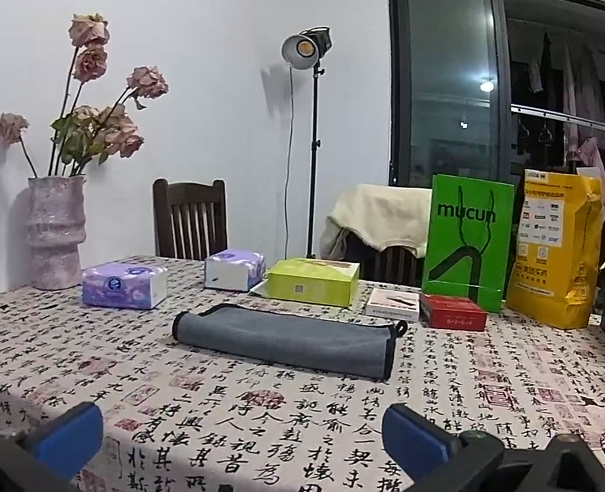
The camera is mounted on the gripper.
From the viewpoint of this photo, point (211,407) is 41.2 centimeters away.
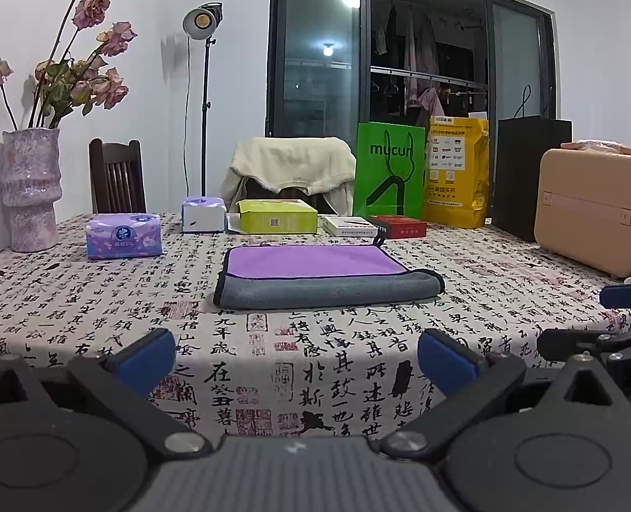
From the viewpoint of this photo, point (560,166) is 70.0 centimeters away.
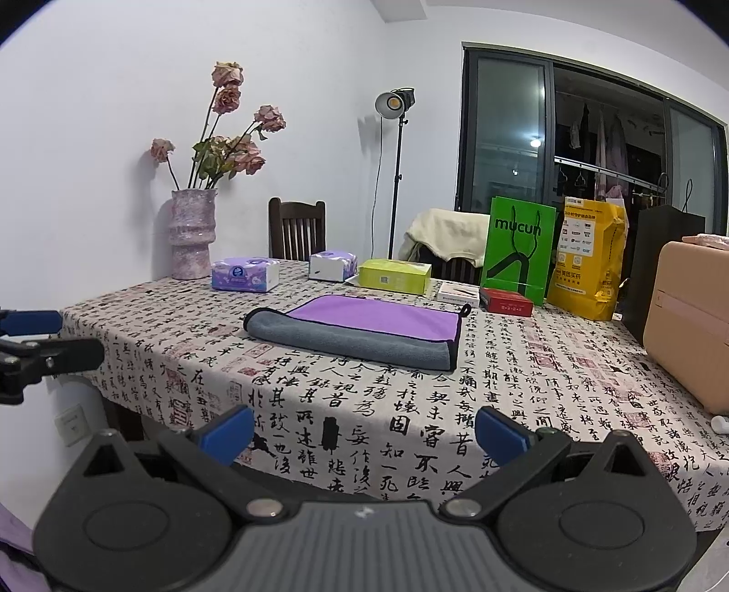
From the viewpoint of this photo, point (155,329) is 47.4 centimeters away.
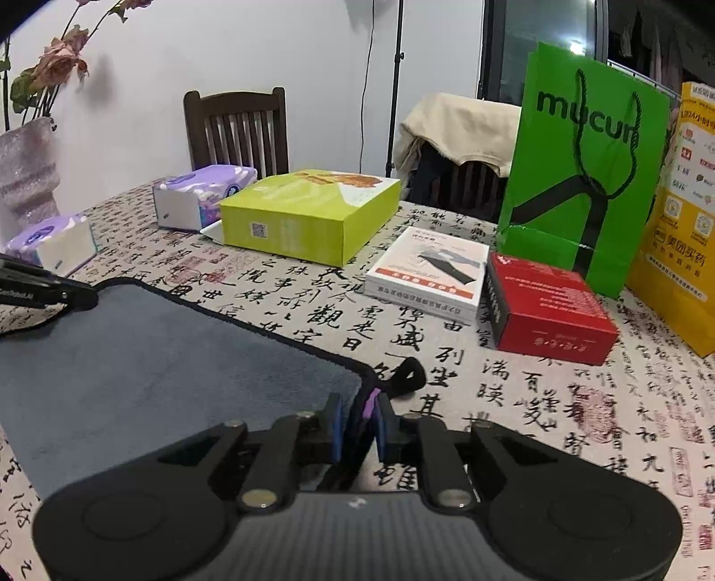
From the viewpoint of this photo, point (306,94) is 112.9 centimeters away.
